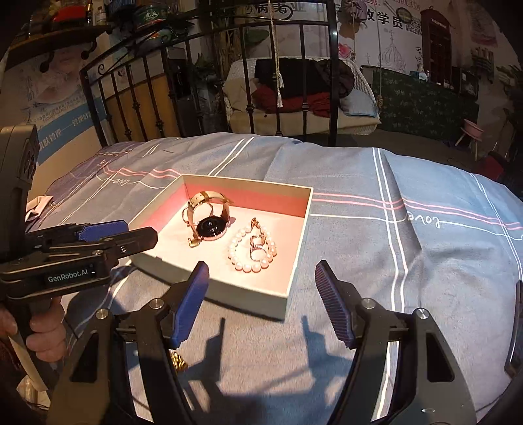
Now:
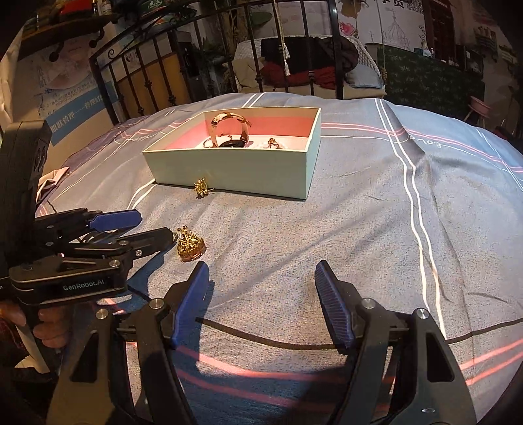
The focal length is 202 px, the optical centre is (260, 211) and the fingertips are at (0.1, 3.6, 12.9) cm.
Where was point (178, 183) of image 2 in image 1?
[156, 275]
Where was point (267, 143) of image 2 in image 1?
[250, 226]
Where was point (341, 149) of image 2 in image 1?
[331, 238]
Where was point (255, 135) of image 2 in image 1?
[238, 207]
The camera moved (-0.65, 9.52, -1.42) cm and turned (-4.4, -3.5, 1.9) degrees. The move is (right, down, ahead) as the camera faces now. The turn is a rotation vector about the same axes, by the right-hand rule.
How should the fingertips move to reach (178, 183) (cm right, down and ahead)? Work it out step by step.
In image 1: (156, 275)
Lens distortion: too large to triangulate
Depth by eye ≈ 22.8 cm
Right of the camera ≈ -9.9 cm
Down from the camera ≈ -3.4 cm
Offset = (right, down, depth) - fingertips = (-9.9, -3.4, 22.8) - (0.1, 3.6, 12.9) = (-10.0, -7.0, 9.9) cm
Between the fingers? no
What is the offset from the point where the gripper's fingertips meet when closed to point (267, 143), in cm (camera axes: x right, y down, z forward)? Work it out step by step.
In image 1: (250, 226)
Lens distortion: small
Corrected for the turn = (250, 226) rotated by (4.4, 3.5, -1.9) degrees = (263, 211)
Parallax in y = 211 - 143 = 68 px
Pixels from centre = 211 - 211 = 0 px
Depth = (focal length · move down - pixels from centre · move ahead) / parallax = (202 · 9.52 - 0 · (-1.42)) / 68 = (1923.04 - 0) / 68 = 1923.04 / 68 = 28.3 cm
Right of the camera ≈ 1.0 cm
Down from the camera ≈ -9.8 cm
Offset = (right, down, depth) - fingertips = (1.0, -9.8, 28.3) - (0.1, 3.6, 12.9) = (0.9, -13.4, 15.4) cm
Between the fingers? no
